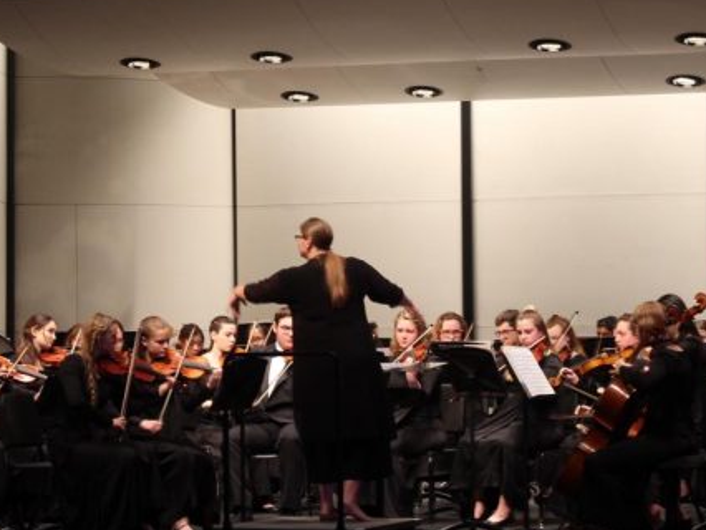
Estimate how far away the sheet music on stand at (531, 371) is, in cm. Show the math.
Edge pixels: (512, 345), (542, 397)
Physical span ~ 27.1 cm
Apparent span = sqrt((542 - 512)**2 + (397 - 345)**2) = 60 px
Focal length ~ 1710 px
Depth = focal length * physical span / apparent span = 1710 * 27.1 / 60 = 772.4 cm
